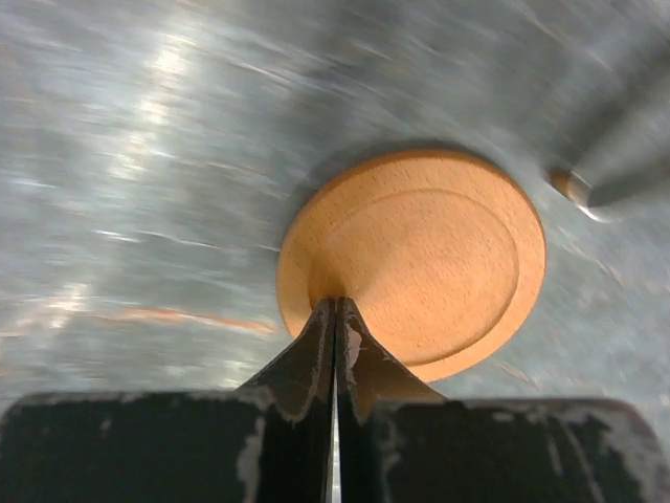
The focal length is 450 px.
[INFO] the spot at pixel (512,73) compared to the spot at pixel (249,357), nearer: The spot at pixel (512,73).
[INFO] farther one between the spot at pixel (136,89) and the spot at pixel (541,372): The spot at pixel (541,372).
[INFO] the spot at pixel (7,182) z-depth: 12.7 cm.
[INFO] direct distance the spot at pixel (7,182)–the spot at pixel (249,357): 9.3 cm.
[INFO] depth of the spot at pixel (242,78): 11.9 cm.
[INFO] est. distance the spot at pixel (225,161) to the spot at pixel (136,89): 2.9 cm.
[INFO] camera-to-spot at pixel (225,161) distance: 13.0 cm.
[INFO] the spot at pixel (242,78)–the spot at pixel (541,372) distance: 15.9 cm.
